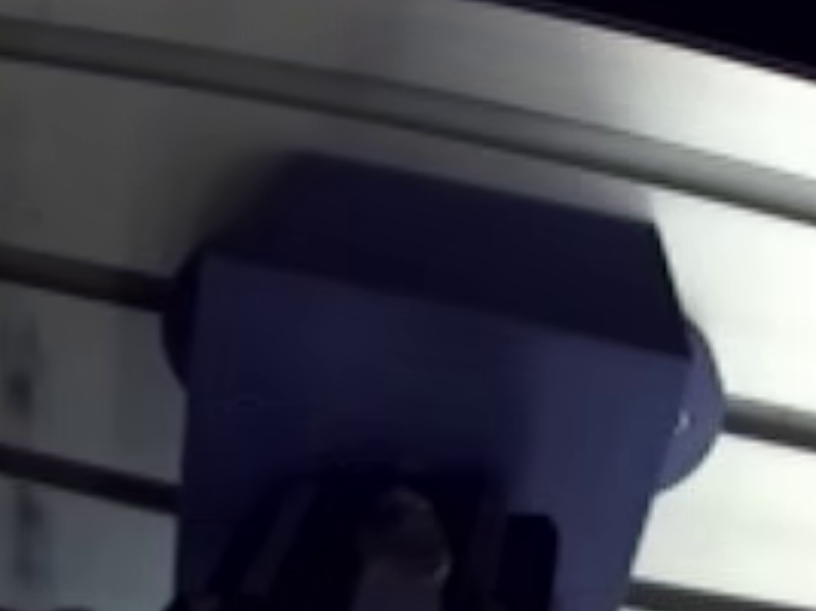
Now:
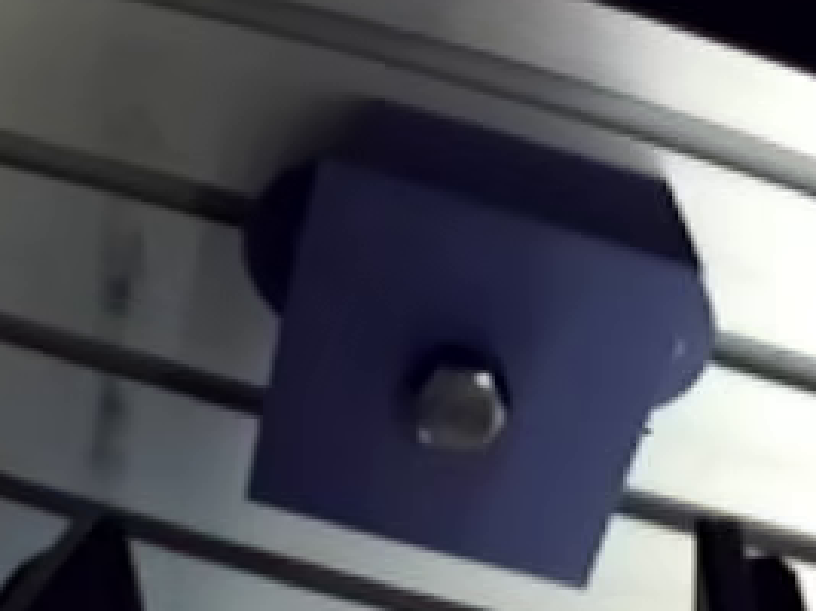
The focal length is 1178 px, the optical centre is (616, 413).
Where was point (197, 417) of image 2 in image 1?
[117, 520]
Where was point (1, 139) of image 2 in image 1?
out of view
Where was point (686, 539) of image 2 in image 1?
out of view
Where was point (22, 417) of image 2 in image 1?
out of view
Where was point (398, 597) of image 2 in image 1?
out of view
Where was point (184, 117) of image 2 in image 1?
[68, 188]
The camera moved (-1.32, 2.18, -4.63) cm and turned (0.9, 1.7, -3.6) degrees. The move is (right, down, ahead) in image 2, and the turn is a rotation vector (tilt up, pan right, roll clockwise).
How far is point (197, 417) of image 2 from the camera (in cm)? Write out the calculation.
In image 1: (117, 520)
Lens distortion: too large to triangulate
Depth ≈ 30.3 cm
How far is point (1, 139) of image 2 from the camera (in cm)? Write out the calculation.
In image 1: out of view, so can't triangulate
Depth ≈ 27.3 cm
